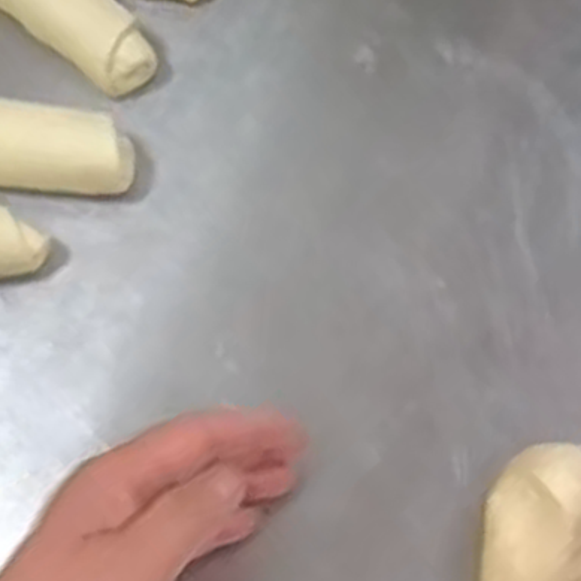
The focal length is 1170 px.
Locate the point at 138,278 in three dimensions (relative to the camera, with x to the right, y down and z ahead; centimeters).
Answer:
(-6.4, -0.5, 49.3)

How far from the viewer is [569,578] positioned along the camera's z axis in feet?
1.307

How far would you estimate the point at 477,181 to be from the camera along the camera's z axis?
50.6 cm

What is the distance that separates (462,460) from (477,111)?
0.536ft

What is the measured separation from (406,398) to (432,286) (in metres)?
0.051

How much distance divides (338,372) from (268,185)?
9.3cm

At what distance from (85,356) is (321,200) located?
0.121 meters

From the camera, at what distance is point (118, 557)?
34.7 centimetres

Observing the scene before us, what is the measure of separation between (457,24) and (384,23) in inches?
1.33

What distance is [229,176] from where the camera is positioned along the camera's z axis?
0.516 meters

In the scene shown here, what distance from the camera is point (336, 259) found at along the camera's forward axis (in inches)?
19.46

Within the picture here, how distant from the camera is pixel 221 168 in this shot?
0.518 metres

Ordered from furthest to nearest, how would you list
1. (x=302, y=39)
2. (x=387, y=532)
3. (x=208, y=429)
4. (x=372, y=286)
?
(x=302, y=39) > (x=372, y=286) > (x=387, y=532) > (x=208, y=429)

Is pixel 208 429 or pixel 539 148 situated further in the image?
pixel 539 148

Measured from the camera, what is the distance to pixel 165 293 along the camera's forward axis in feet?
1.607

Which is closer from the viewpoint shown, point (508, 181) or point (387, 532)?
point (387, 532)

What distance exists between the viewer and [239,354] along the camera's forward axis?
0.477 meters

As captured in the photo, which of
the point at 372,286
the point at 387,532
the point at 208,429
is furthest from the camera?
the point at 372,286

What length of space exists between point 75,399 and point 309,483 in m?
0.100

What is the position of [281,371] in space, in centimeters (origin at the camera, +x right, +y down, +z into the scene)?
(-0.4, 3.3, 47.4)

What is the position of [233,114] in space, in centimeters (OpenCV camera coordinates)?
(-2.5, -7.9, 53.2)

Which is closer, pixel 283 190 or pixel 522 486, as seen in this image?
pixel 522 486

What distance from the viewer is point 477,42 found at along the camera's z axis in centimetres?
54.0
